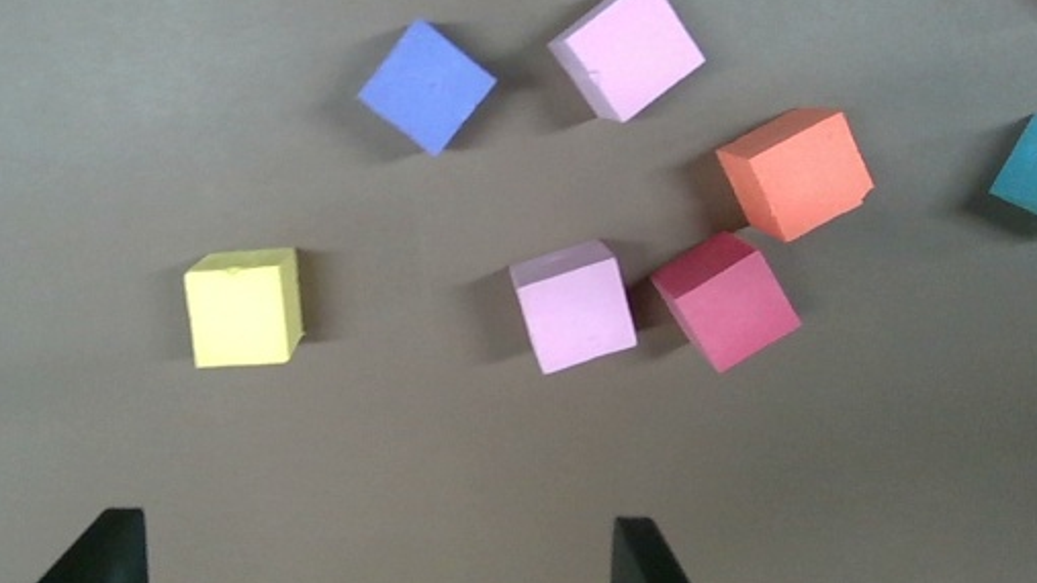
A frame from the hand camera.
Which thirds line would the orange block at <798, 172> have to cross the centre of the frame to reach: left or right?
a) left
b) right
a) left
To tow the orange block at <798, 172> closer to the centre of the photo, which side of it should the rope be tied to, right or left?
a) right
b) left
b) left
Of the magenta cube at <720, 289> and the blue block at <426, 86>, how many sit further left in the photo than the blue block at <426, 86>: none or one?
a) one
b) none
b) none
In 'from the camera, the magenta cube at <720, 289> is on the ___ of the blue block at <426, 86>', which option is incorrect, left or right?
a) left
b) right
a) left
